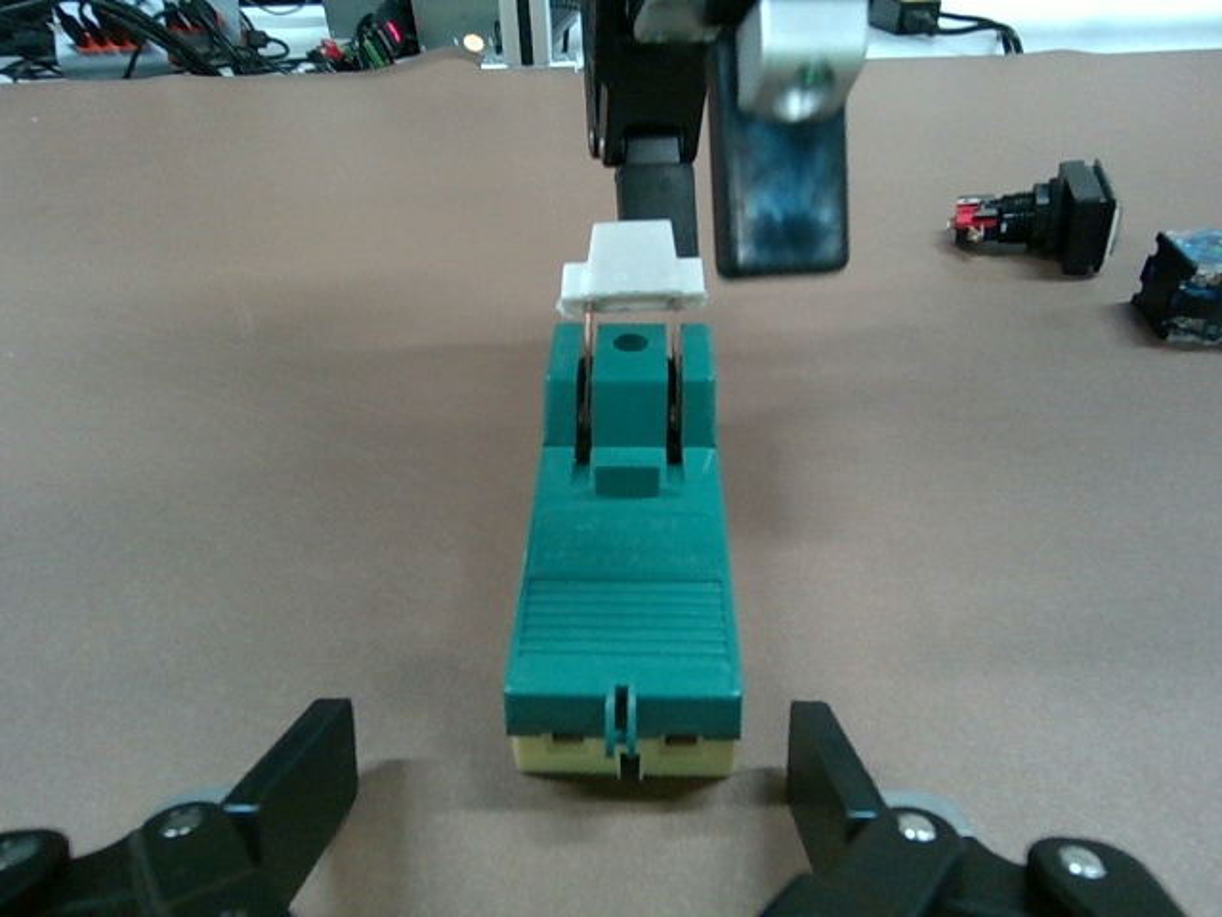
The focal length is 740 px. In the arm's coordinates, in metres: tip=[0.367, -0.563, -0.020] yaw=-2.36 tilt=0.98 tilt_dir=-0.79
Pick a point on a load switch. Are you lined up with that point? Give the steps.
Load switch: pixel (623, 574)
Spot straight below the gripper: (570, 746)
Offset right in the picture ≈ 0.013 m
Offset up in the picture ≈ 0.014 m
Picture right, in the arm's axes = (cos(yaw), sin(yaw)) = (cos(-2.36), sin(-2.36)) = (-0.710, -0.704)
Picture up, in the arm's axes = (-sin(yaw), cos(yaw)) = (0.704, -0.710)
Move = offset right × picture right + offset up × picture up = 0.013 × (-0.710, -0.704) + 0.014 × (0.704, -0.710) = (0.001, -0.019) m
Target = tip + move = (0.367, -0.563) + (0.001, -0.019) = (0.368, -0.582) m
Length of the move = √(0.001² + (-0.019)²) = 0.019 m
Lined up (within 0.02 m)? 0.019 < 0.02, so yes
